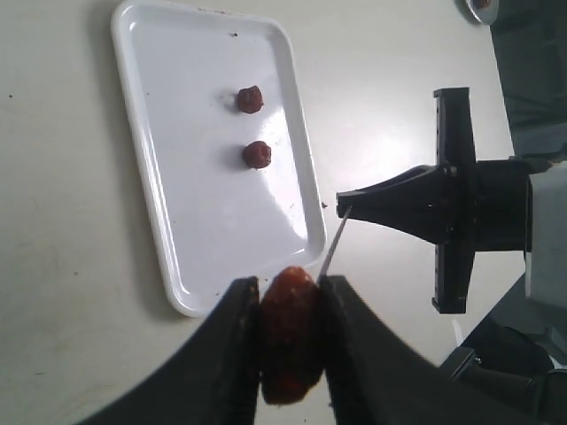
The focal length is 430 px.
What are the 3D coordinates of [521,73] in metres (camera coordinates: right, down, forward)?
(1.350, -0.670, 2.491)

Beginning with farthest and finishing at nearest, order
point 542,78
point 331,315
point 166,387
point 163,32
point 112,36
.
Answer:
point 542,78 > point 163,32 > point 112,36 > point 331,315 > point 166,387

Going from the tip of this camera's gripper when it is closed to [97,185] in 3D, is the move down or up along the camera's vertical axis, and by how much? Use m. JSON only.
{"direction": "up", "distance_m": 0.037}

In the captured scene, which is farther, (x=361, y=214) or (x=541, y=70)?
(x=541, y=70)

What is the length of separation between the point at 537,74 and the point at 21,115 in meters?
2.746

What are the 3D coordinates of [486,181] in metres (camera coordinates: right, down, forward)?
(0.122, -0.006, 0.262)

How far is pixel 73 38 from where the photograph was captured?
1.040 feet

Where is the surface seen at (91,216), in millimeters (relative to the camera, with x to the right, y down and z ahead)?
(-136, 17, 314)

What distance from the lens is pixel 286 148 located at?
0.457 metres

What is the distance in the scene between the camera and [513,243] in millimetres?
265

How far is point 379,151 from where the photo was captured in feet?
1.902

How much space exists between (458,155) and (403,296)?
36.1 centimetres

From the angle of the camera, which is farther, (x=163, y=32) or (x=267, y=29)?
(x=267, y=29)

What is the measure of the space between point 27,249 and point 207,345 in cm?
25.1

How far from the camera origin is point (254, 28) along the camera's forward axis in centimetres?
43.9

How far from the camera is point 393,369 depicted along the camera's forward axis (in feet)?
0.236

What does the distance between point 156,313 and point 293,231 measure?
0.542ft

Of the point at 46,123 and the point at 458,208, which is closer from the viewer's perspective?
the point at 458,208

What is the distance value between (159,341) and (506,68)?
107.08 inches

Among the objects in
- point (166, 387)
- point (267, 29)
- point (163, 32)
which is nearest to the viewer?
point (166, 387)

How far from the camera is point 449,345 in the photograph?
0.656 m

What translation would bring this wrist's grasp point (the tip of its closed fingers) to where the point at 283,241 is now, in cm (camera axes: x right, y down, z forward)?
(-0.1, 1.8, 32.0)

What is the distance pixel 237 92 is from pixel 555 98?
2399 mm

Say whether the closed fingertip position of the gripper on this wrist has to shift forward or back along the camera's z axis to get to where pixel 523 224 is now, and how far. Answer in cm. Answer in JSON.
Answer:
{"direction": "forward", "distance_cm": 13.9}

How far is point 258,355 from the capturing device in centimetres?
11.0

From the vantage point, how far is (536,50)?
2484 mm

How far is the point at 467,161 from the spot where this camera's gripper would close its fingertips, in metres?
0.187
